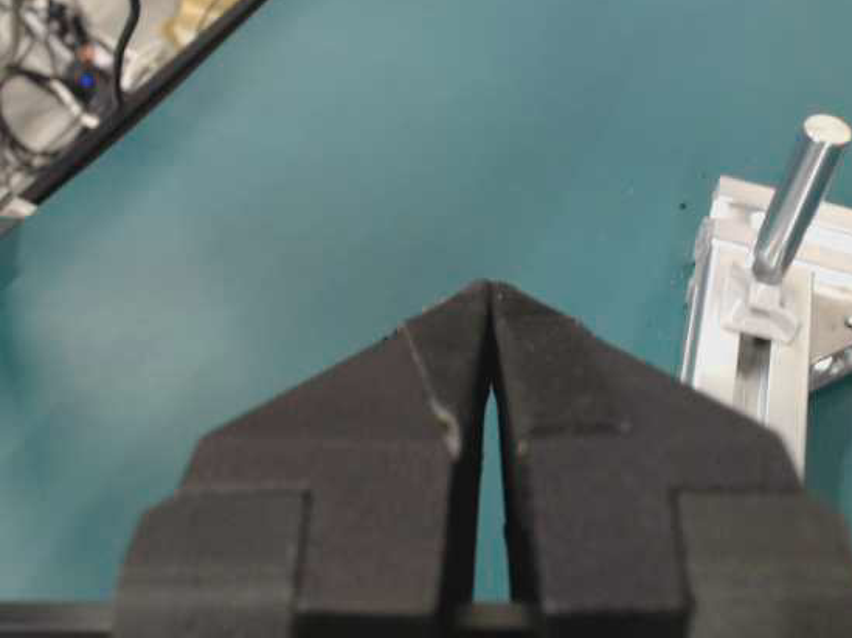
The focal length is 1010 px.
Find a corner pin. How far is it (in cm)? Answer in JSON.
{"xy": [800, 211], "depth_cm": 25.7}
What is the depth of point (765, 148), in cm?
38.3
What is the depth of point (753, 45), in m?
0.430
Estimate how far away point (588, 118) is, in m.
0.380
